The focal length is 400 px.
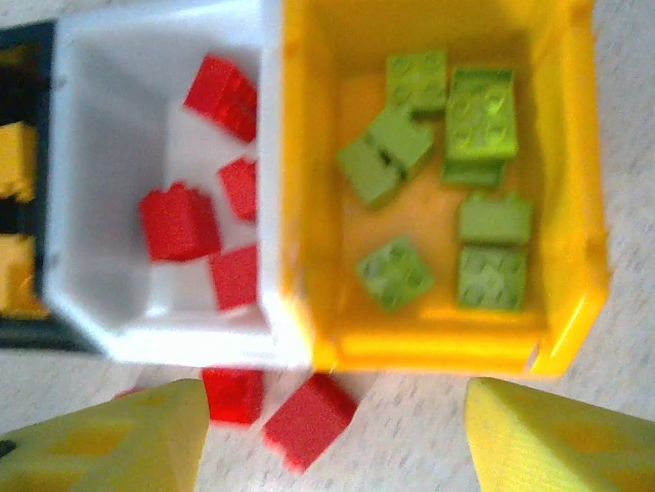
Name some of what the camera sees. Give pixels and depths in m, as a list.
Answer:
- white bin (164, 325): 0.218 m
- yellow bin (440, 347): 0.187 m

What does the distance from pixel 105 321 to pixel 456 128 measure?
20.9cm

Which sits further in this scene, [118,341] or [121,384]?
[121,384]

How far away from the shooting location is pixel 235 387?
0.745 feet

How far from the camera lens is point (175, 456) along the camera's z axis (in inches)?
3.00

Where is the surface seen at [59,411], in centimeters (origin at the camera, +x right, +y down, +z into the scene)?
(-19.0, 11.4, 28.0)

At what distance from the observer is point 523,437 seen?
0.066m

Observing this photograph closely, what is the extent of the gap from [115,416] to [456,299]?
0.182 meters

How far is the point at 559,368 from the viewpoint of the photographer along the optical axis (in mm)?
176

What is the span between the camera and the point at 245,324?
0.694 feet

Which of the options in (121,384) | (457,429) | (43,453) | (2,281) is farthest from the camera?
(121,384)

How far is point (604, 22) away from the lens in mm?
215

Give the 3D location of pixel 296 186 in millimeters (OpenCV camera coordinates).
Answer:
(-14, -26, 166)

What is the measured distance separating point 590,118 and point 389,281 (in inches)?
4.40

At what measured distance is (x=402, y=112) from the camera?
0.206 m

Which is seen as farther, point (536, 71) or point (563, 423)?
point (536, 71)

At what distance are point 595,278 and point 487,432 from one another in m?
0.090

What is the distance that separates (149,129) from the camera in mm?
255
